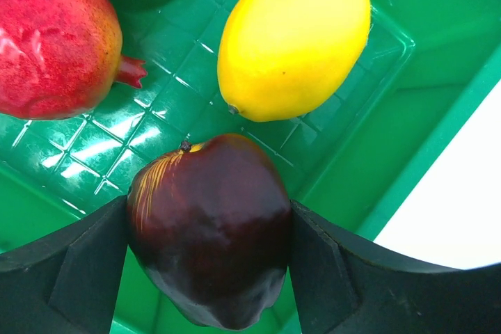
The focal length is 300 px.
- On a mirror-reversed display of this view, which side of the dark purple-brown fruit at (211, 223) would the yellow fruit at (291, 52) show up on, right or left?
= left
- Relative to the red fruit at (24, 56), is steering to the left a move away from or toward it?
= toward
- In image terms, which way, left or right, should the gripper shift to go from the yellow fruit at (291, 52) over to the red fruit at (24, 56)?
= left
